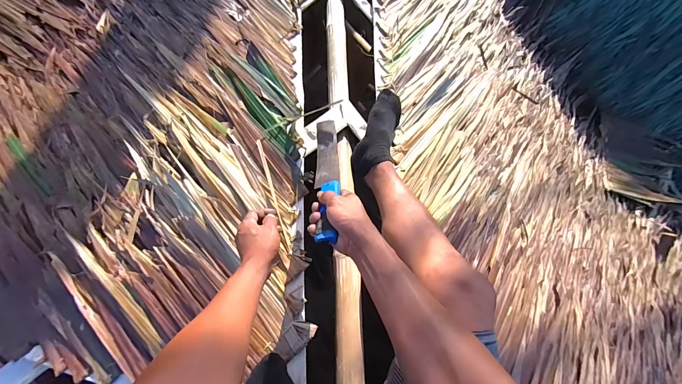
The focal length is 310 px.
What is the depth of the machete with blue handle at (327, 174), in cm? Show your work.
Edge pixels: (327, 120), (327, 243)
True size ≈ 22.6 cm
Size in the image = 243 - 120 = 123 px
Distance = focal length · true size / size in the image = 310 · 22.6 / 123 = 57.0 cm
